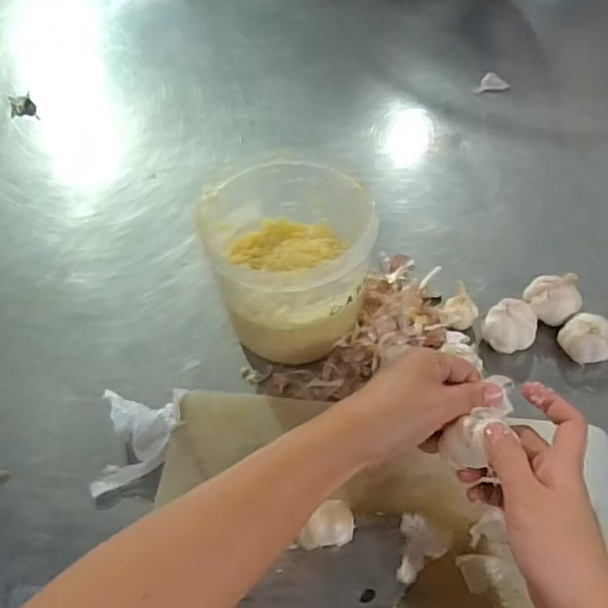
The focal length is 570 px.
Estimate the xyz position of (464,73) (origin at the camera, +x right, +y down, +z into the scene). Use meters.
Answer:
(0.211, -0.303, 0.752)

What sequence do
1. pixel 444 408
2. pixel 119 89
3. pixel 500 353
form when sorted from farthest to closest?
pixel 119 89, pixel 500 353, pixel 444 408

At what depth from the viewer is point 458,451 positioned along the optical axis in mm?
368

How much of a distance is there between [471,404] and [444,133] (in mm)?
418

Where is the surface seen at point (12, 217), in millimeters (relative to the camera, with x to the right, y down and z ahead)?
(-326, -97, 642)

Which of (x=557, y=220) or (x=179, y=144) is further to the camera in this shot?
(x=179, y=144)

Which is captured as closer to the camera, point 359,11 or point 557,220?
point 557,220

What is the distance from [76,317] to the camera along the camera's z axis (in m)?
0.56

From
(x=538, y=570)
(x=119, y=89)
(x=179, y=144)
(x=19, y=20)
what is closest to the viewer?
(x=538, y=570)

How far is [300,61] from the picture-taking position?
799mm

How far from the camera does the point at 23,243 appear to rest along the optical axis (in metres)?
0.61

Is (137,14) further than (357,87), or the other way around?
(137,14)

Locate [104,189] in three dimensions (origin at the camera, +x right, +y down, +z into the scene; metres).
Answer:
(-0.236, -0.135, 0.675)

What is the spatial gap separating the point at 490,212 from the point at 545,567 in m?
0.41

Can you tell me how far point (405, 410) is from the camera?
1.180 ft

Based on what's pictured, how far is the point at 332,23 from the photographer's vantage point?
84.5cm

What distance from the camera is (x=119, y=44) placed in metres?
0.85

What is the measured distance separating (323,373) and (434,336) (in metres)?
0.10

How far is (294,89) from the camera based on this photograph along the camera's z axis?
30.06 inches

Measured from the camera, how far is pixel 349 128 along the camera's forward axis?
0.71 m

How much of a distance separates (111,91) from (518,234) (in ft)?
1.86

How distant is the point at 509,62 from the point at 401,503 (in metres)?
0.60

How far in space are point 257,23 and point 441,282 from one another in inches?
20.79
